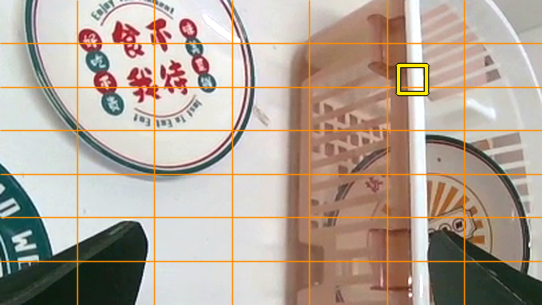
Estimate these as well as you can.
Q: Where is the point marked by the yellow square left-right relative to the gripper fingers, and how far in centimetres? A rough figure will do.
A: right 9 cm
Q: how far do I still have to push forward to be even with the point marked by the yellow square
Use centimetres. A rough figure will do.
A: 24 cm
